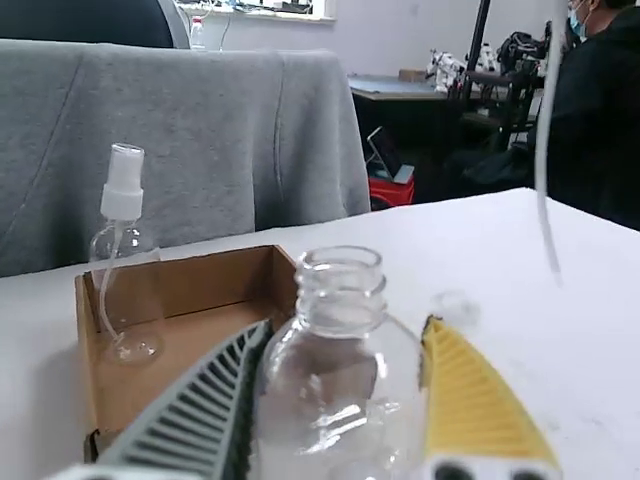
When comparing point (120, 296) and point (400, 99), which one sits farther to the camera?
point (400, 99)

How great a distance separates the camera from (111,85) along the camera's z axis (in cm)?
44.5

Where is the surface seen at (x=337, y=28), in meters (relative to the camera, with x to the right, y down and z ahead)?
(0.102, -1.365, 2.902)

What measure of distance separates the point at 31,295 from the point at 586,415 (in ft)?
1.669

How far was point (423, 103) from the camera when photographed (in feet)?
8.300

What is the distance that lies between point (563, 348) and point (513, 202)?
1.214 ft

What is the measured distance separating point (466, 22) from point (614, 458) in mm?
3441

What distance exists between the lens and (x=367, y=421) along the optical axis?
0.103m

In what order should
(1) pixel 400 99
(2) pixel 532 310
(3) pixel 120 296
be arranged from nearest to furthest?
(3) pixel 120 296 < (2) pixel 532 310 < (1) pixel 400 99

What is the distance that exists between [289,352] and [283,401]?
11 millimetres

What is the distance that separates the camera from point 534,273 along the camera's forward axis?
1.737 ft

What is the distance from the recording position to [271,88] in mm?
524

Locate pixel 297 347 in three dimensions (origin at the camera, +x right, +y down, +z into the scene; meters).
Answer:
(-0.006, 0.026, 0.109)

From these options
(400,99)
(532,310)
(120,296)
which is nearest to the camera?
(120,296)

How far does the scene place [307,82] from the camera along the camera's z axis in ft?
1.797

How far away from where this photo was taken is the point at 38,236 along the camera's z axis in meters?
0.482

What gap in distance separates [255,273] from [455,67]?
2.484 m

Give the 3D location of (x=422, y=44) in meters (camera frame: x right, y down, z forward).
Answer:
(0.702, -1.369, 3.147)

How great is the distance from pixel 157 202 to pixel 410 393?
0.465 metres

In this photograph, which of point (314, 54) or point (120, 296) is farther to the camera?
point (314, 54)

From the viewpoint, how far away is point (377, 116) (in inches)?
99.21

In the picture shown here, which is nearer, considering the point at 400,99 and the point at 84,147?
the point at 84,147

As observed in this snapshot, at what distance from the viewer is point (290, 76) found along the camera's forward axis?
53.3 cm
